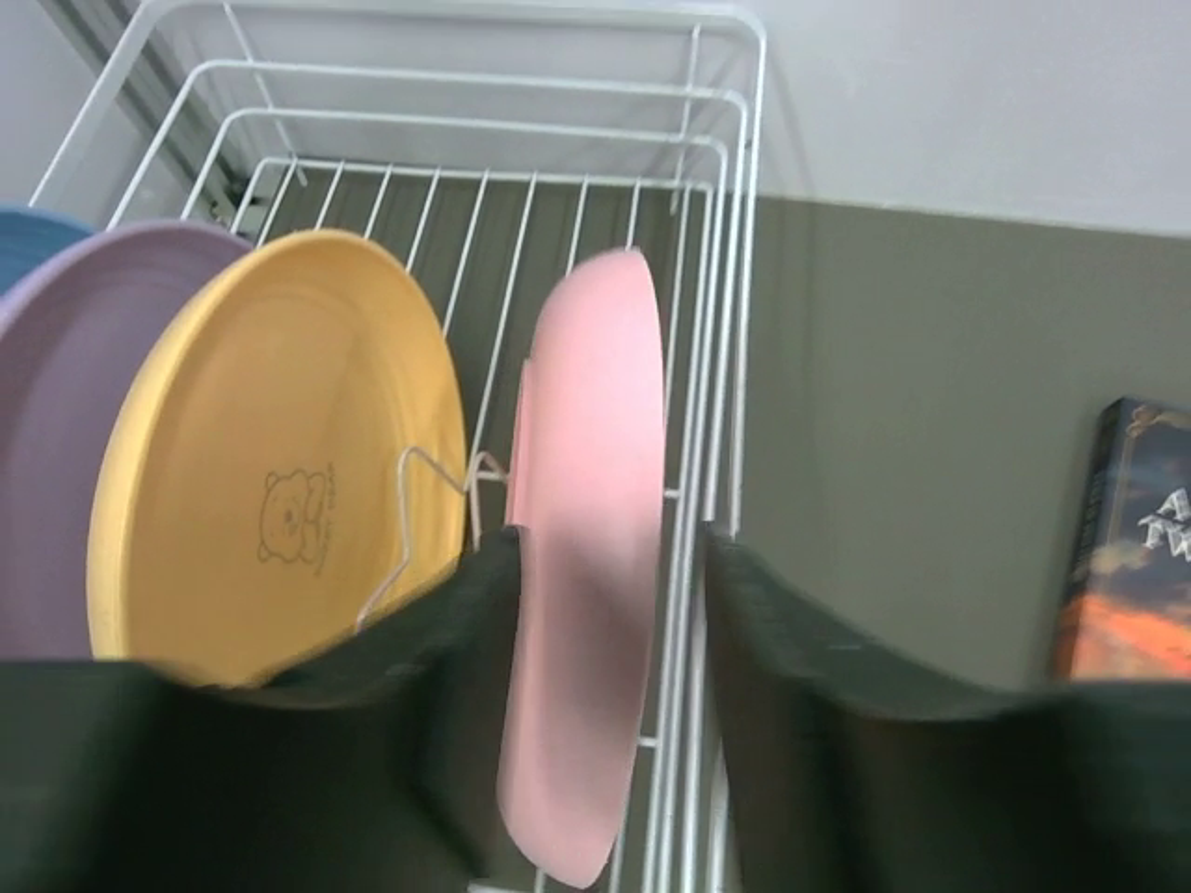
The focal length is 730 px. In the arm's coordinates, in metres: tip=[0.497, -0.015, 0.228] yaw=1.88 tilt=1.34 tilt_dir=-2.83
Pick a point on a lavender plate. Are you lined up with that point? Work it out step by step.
Lavender plate: pixel (66, 374)
Spot straight below the gripper: (609, 541)
Gap right in the image ≈ -0.166 m
Gap up in the image ≈ 0.068 m
Image right, in the arm's axes = (cos(yaw), sin(yaw)) = (cos(1.88), sin(1.88)) = (-0.304, 0.953)
Image up, in the arm's axes = (-sin(yaw), cos(yaw)) = (-0.953, -0.304)
Move = gap right · image right + gap up · image up = -0.166 · (-0.304, 0.953) + 0.068 · (-0.953, -0.304) = (-0.014, -0.179) m
Goal = tip + move = (0.497, -0.015) + (-0.014, -0.179) = (0.483, -0.194) m
Length of the move = √((-0.014)² + (-0.179)²) = 0.180 m
Lined up (within 0.02 m)? 0.180 ≥ 0.02, so no
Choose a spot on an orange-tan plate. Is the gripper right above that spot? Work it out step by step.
Orange-tan plate: pixel (280, 464)
Spot straight below the gripper: (609, 541)
Gap right in the image ≈ -0.114 m
Gap up in the image ≈ 0.055 m
Image right, in the arm's axes = (cos(yaw), sin(yaw)) = (cos(1.88), sin(1.88)) = (-0.304, 0.953)
Image up, in the arm's axes = (-sin(yaw), cos(yaw)) = (-0.953, -0.304)
Move = gap right · image right + gap up · image up = -0.114 · (-0.304, 0.953) + 0.055 · (-0.953, -0.304) = (-0.018, -0.125) m
Goal = tip + move = (0.497, -0.015) + (-0.018, -0.125) = (0.479, -0.140) m
Length of the move = √((-0.018)² + (-0.125)²) = 0.126 m
Lined up (within 0.02 m)? 0.126 ≥ 0.02, so no
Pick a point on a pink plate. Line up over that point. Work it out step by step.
Pink plate: pixel (592, 410)
Spot straight below the gripper: (609, 541)
Gap right in the image ≈ -0.003 m
Gap up in the image ≈ 0.023 m
Image right, in the arm's axes = (cos(yaw), sin(yaw)) = (cos(1.88), sin(1.88)) = (-0.304, 0.953)
Image up, in the arm's axes = (-sin(yaw), cos(yaw)) = (-0.953, -0.304)
Move = gap right · image right + gap up · image up = -0.003 · (-0.304, 0.953) + 0.023 · (-0.953, -0.304) = (-0.021, -0.010) m
Goal = tip + move = (0.497, -0.015) + (-0.021, -0.010) = (0.476, -0.025) m
Length of the move = √((-0.021)² + (-0.010)²) = 0.023 m
Lined up to begin with (within 0.02 m)? 0.023 ≥ 0.02, so no
